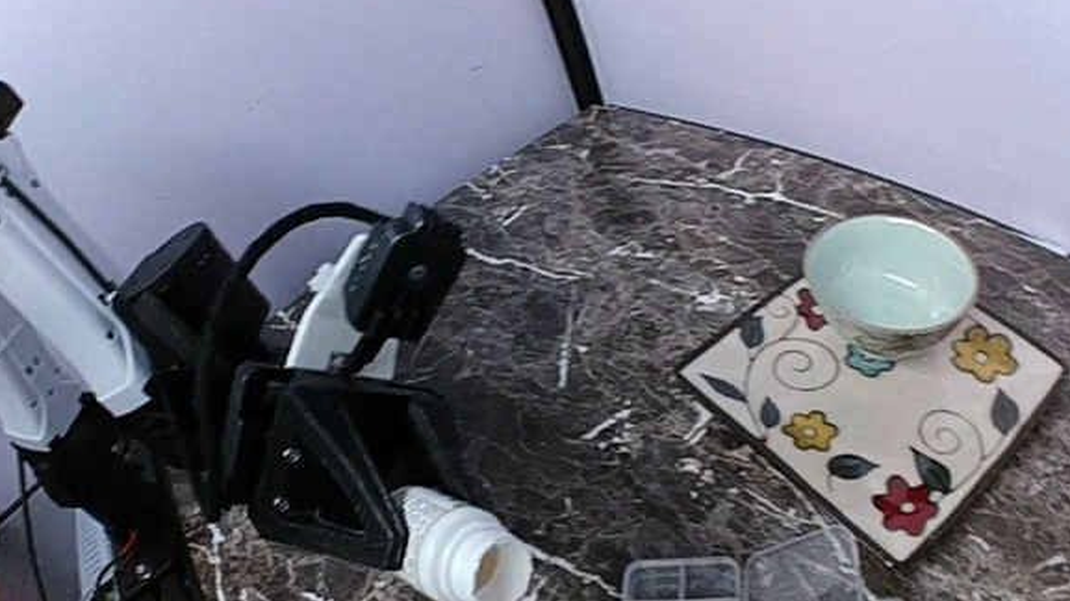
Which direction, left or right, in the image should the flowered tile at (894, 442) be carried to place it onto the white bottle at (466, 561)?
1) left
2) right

1) left

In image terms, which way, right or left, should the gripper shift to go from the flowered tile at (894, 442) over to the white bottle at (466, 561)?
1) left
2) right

1) left

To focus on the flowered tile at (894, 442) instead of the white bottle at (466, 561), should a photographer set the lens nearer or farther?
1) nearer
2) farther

2) farther

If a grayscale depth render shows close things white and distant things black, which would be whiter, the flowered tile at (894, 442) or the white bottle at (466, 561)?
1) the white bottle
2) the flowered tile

1) the white bottle

